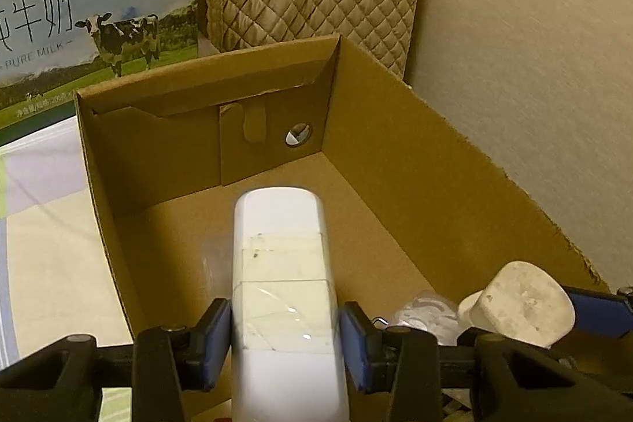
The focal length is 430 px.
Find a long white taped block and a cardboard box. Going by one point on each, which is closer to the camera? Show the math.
Long white taped block: pixel (289, 377), depth ≈ 13.0 cm
Cardboard box: pixel (45, 12), depth ≈ 33.3 cm
Comparison: 13.0 < 33.3
Closer to the camera: long white taped block
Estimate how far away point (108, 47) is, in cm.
40.4
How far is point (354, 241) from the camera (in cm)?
35.0
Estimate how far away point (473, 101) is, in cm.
75.9
